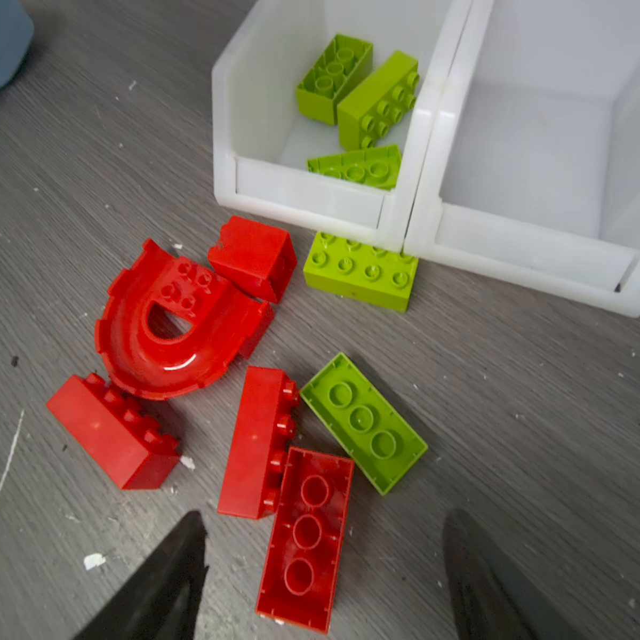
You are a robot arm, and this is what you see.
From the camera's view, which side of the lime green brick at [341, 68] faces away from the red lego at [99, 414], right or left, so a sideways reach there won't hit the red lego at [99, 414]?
Right.
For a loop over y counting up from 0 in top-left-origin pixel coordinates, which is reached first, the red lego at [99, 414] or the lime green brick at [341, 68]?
The lime green brick.
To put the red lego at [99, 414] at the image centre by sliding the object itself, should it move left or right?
Right.
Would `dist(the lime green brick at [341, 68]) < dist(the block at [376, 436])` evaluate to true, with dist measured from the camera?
No.
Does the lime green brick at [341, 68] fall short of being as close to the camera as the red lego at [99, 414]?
Yes.
